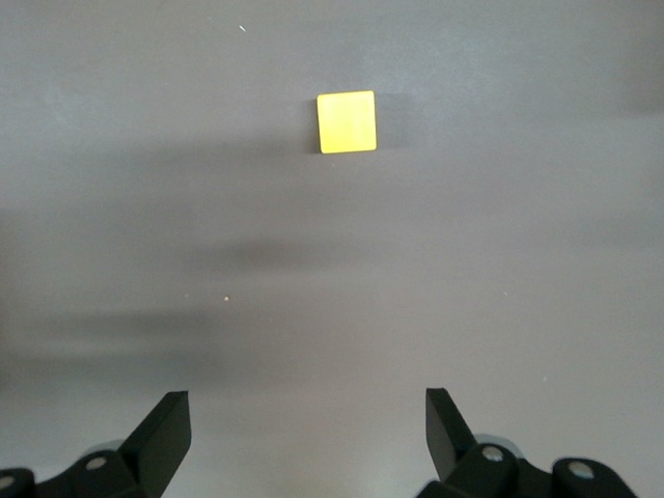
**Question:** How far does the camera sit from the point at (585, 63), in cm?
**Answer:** 37.5 cm.

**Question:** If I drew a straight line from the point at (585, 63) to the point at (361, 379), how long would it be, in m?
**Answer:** 0.405 m.

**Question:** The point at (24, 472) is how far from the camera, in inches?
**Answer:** 3.9 in.

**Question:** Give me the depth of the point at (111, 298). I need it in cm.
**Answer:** 45.8 cm.

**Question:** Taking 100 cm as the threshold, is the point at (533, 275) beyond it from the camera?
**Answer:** No.

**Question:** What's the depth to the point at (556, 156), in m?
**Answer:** 0.401 m.

